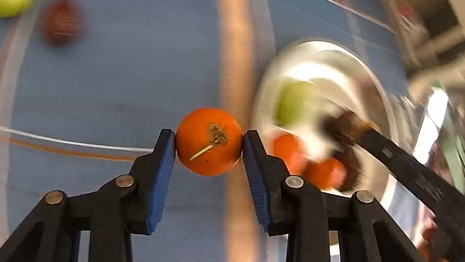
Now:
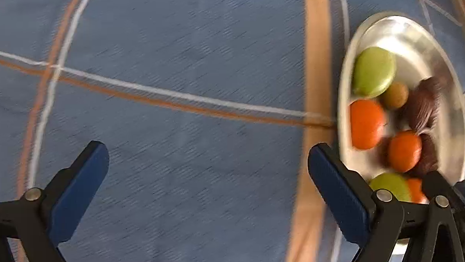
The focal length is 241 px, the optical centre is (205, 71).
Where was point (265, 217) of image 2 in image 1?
[206, 240]
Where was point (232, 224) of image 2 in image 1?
[178, 250]
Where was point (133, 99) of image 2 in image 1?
[73, 154]
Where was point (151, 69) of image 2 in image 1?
[85, 124]
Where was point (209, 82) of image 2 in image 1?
[139, 132]
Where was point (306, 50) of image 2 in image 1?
[229, 88]
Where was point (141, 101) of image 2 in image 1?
[81, 155]
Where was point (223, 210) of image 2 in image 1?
[168, 240]
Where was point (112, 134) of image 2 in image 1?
[61, 187]
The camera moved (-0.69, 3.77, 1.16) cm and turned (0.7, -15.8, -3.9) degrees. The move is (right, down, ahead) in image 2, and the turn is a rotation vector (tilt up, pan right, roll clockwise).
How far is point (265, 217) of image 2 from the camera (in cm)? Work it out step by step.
In image 1: (206, 240)
Lens distortion: too large to triangulate
Depth by eye ~ 13.8 cm
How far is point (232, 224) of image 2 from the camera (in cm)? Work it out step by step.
In image 1: (178, 250)
Lens distortion: too large to triangulate
Depth by eye ~ 13.4 cm
